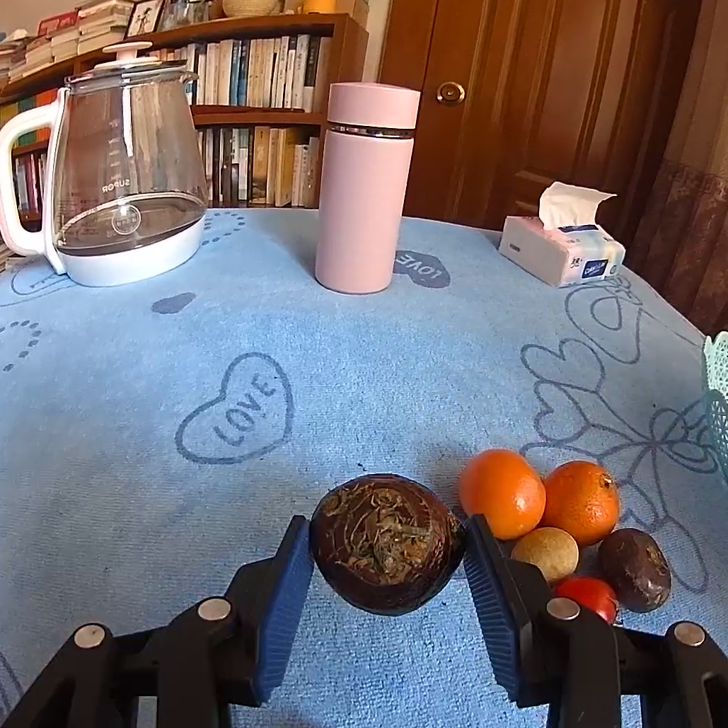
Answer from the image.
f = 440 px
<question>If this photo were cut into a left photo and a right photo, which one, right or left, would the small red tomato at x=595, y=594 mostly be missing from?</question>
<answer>left</answer>
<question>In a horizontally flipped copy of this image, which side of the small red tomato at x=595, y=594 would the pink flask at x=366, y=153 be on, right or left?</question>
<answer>right</answer>
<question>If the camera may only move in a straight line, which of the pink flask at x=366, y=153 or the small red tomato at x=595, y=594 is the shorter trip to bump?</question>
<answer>the small red tomato</answer>
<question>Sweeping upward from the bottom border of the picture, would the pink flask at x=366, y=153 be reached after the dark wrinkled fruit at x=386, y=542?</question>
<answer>yes</answer>
